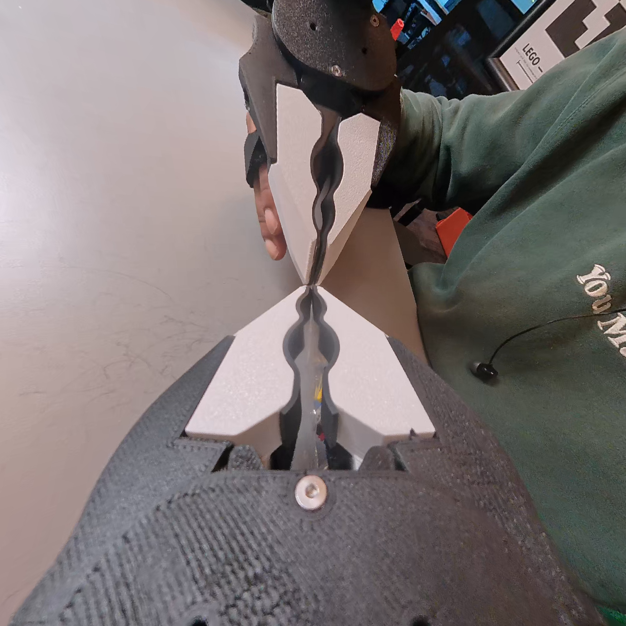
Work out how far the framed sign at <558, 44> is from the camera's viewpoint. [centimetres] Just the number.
48.3
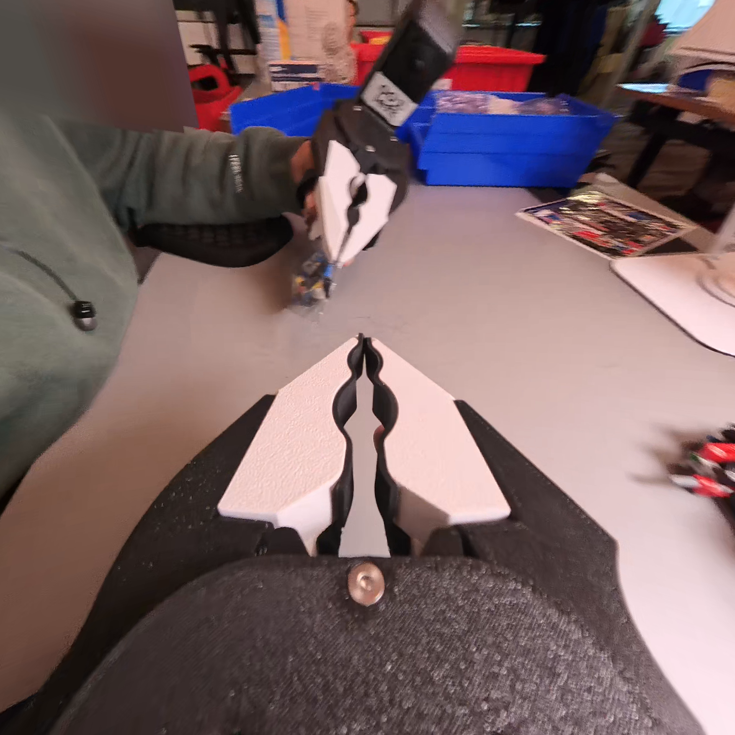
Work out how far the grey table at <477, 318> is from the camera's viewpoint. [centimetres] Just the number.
30.9
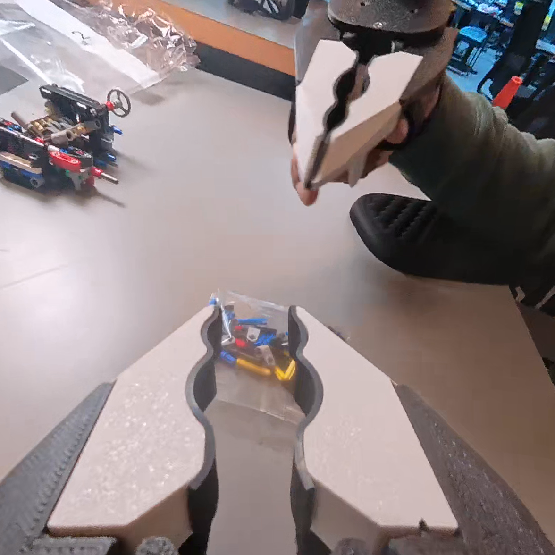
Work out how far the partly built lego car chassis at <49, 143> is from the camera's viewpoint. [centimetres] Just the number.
32.6
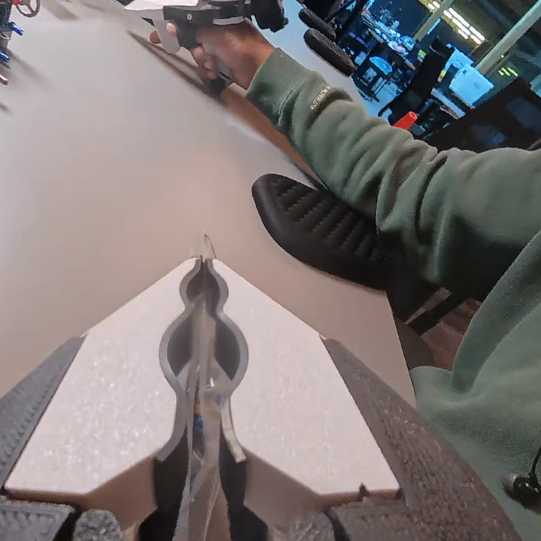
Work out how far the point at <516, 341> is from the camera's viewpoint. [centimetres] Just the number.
35.1
